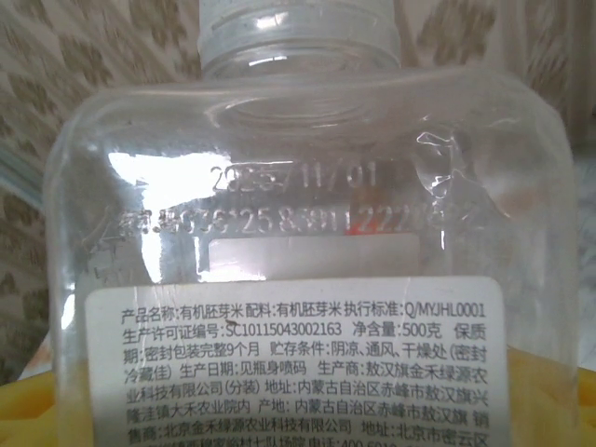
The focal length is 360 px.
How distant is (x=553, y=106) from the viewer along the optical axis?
0.369 m

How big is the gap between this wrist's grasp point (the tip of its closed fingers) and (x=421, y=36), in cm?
35.2

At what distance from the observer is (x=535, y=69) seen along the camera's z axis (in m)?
0.346

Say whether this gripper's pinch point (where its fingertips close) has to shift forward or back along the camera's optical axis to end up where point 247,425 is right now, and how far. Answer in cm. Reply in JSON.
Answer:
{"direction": "back", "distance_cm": 5.2}

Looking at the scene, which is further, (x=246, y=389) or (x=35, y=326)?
(x=35, y=326)

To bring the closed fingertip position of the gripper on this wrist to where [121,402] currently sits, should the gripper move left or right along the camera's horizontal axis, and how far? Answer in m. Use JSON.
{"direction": "left", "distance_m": 0.031}

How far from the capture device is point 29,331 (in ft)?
2.281

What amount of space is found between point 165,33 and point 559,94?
0.424m

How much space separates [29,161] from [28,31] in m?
0.316

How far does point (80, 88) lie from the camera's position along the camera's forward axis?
504 millimetres

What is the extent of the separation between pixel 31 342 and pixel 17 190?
0.295 metres

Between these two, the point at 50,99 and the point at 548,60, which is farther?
the point at 50,99

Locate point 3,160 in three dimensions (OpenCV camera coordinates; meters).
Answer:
(-0.554, -0.117, 0.670)

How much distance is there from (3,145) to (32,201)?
11.6 centimetres

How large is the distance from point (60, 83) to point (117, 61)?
0.389 ft

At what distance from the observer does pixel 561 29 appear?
0.316 meters

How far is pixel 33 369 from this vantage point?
2.019 ft

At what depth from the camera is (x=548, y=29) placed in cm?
31.8

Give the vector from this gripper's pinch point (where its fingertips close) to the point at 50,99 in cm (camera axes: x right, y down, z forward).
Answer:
(-37.3, -22.0, 44.2)

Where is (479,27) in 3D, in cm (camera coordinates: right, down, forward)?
(16.3, -17.9, 32.9)

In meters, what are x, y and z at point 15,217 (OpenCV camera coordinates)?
(-0.555, -0.011, 0.699)

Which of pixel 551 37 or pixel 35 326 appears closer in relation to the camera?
pixel 551 37

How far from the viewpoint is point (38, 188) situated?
0.716 m

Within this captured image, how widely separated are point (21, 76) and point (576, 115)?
70.5cm

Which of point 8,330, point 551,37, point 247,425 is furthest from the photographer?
point 8,330

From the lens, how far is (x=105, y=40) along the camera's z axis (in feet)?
1.418

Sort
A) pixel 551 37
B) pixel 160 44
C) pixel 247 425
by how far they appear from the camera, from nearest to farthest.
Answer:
pixel 247 425 → pixel 551 37 → pixel 160 44
